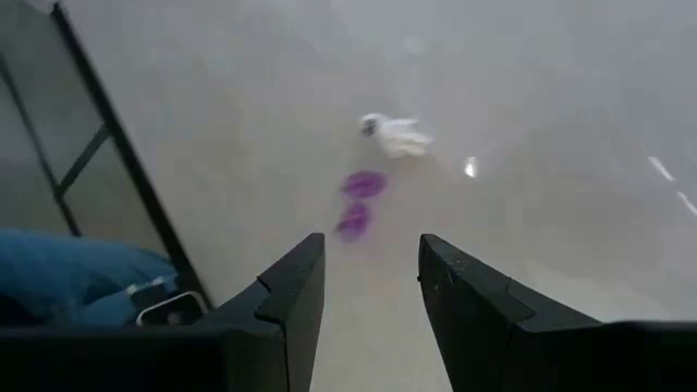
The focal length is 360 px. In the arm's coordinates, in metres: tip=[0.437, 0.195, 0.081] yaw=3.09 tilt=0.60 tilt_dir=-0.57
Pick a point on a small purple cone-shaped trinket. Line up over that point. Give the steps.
Small purple cone-shaped trinket: pixel (364, 184)
Where the gripper would land: (445, 222)
Offset right in the picture ≈ -0.043 m
Offset up in the picture ≈ 0.018 m
Picture right, in the arm's axes = (cos(yaw), sin(yaw)) = (cos(3.09), sin(3.09)) = (-0.999, 0.052)
Picture up, in the arm's axes = (-sin(yaw), cos(yaw)) = (-0.052, -0.999)
Move = offset right · picture right + offset up · picture up = -0.043 · (-0.999, 0.052) + 0.018 · (-0.052, -0.999) = (0.042, -0.020) m
Target = tip + move = (0.437, 0.195) + (0.042, -0.020) = (0.479, 0.175) m
Distance to move = √(0.042² + (-0.020)²) = 0.047 m
Lined up already (within 0.02 m)? 0.047 ≥ 0.02, so no
